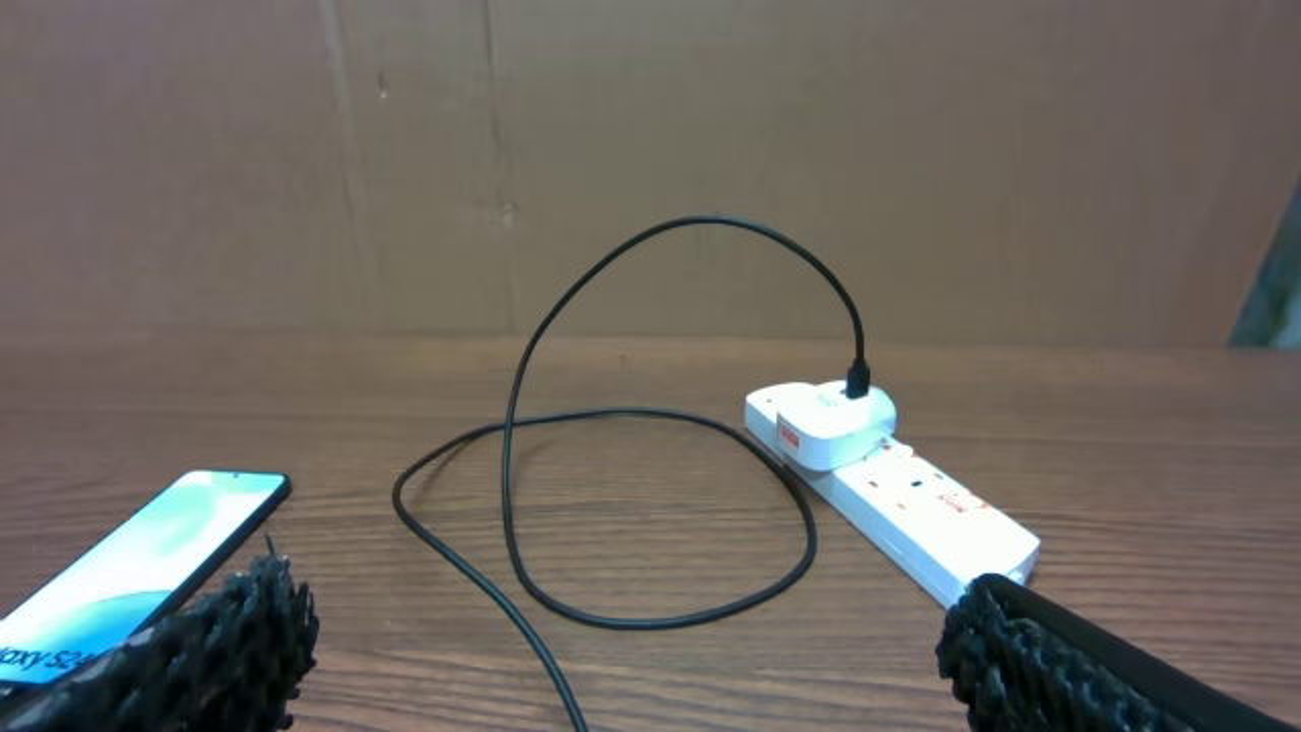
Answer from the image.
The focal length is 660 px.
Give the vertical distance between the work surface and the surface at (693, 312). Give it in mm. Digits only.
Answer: 23
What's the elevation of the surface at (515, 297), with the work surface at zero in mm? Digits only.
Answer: 36
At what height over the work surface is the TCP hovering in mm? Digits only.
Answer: 183
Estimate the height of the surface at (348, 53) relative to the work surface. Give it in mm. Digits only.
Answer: 253
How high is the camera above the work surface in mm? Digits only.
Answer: 256
